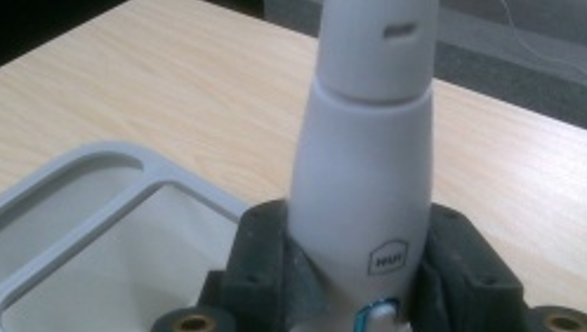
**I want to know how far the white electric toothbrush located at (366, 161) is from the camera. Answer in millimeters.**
81mm.

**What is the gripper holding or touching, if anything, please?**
A whitish, electric-toothbrush-like object

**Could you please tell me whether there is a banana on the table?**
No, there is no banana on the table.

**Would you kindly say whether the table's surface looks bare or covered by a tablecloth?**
Bare, with no tablecloth

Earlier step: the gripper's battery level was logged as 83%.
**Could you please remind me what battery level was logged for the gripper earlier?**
The gripper's battery level was logged as 83%.

